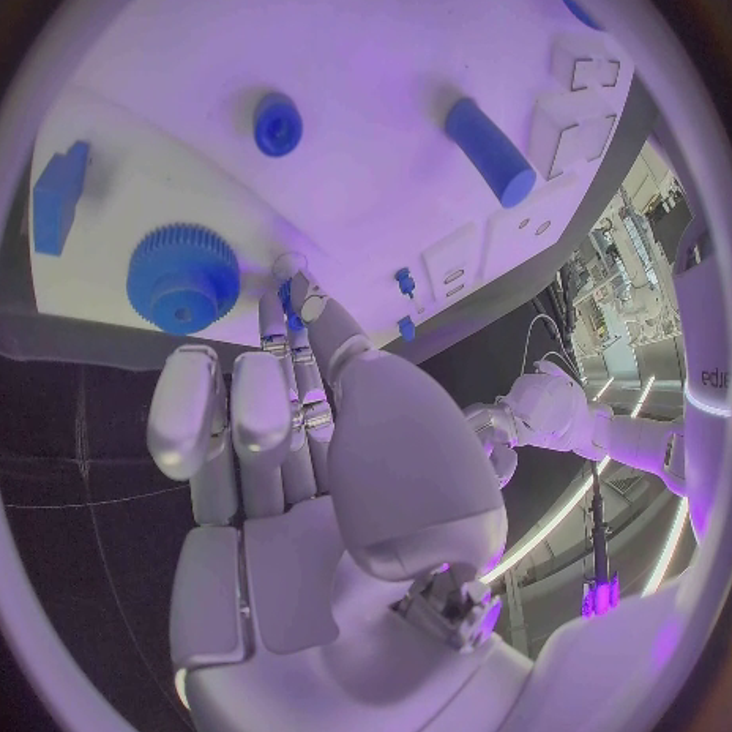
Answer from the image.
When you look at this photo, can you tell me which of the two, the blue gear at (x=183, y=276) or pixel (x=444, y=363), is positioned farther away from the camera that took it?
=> pixel (x=444, y=363)
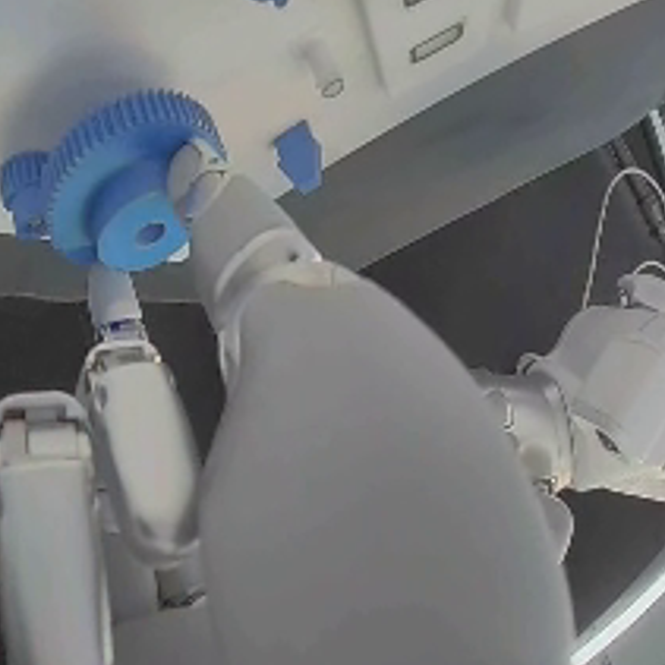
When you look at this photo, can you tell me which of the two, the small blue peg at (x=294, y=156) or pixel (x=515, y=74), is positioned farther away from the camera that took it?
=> pixel (x=515, y=74)
